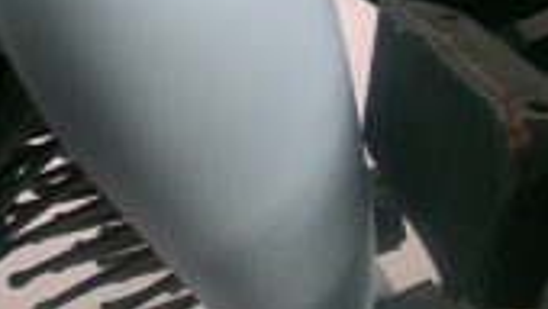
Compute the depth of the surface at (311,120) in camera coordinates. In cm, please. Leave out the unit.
8.9

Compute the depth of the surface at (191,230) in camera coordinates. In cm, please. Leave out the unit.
8.3

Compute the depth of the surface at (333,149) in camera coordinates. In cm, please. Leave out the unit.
9.5

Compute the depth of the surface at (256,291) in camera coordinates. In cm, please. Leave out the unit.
9.2

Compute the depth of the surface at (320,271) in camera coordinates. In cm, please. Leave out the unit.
9.8

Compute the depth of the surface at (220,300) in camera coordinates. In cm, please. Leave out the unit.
9.3

